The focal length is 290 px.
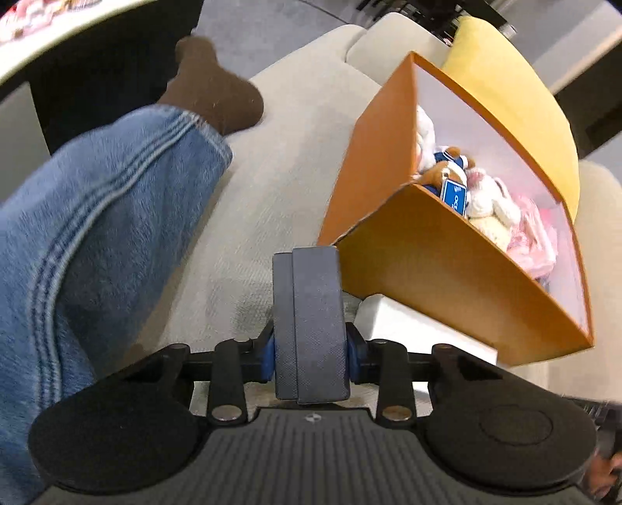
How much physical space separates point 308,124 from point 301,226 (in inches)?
5.23

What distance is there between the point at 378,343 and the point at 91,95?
2.137 ft

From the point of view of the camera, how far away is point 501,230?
0.262 m

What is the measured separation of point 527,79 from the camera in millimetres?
378

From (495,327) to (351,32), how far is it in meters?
0.541

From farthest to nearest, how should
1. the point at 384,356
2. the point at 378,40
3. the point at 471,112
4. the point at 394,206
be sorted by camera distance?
1. the point at 378,40
2. the point at 471,112
3. the point at 394,206
4. the point at 384,356

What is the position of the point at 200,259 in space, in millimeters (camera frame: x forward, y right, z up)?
(196, -82, 3)

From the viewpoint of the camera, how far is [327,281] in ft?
0.432

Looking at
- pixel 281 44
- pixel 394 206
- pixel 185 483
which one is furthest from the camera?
pixel 281 44

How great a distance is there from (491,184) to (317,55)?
0.324 meters

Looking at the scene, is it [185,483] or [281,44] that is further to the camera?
[281,44]

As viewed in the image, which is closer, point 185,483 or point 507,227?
point 185,483

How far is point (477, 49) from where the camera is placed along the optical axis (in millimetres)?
342

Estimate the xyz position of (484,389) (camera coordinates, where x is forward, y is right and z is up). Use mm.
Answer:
(63, 45, -34)

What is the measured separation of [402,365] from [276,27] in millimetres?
1648

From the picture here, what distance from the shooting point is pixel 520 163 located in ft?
0.939

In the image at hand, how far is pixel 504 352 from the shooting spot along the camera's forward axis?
239 mm

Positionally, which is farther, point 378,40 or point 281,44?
point 281,44

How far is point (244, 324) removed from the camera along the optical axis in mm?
193

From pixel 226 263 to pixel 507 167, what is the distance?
34.3 cm

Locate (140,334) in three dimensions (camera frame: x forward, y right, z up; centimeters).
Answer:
(15.8, -11.2, -4.6)

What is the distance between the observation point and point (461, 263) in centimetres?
14.6

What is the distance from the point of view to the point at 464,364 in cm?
8.3
